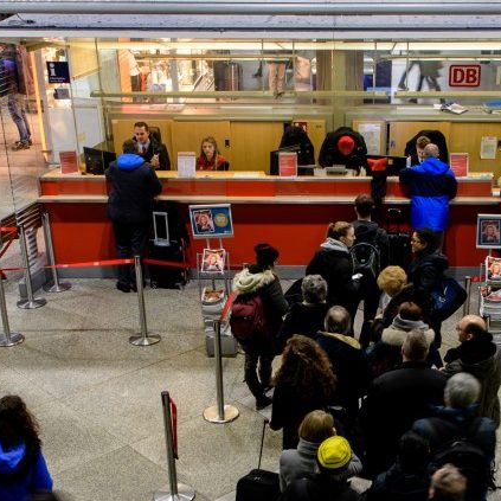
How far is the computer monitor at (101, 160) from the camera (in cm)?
960.9
